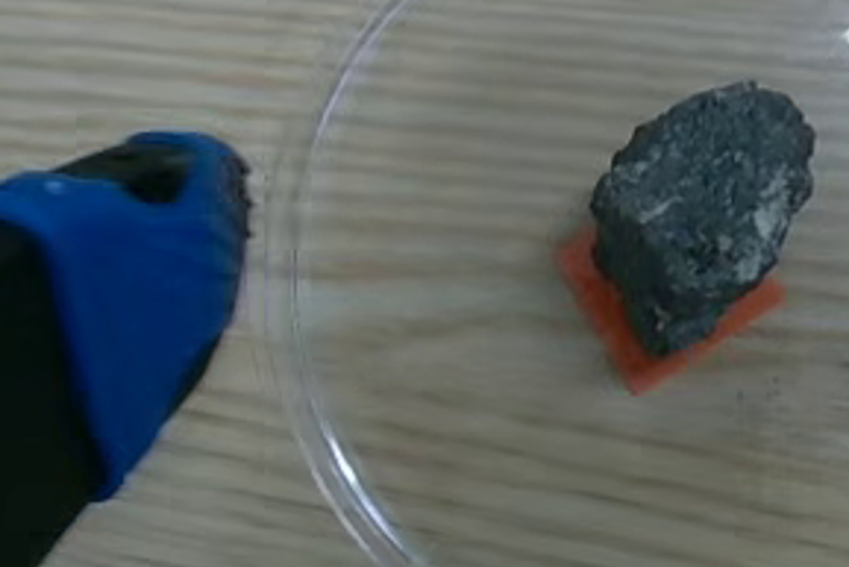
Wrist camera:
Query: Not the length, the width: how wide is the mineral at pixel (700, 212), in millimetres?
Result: It measures about 20 millimetres.
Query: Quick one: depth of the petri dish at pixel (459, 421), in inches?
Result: It's 5.4 inches away.
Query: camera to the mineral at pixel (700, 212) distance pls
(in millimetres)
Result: Its depth is about 117 millimetres.
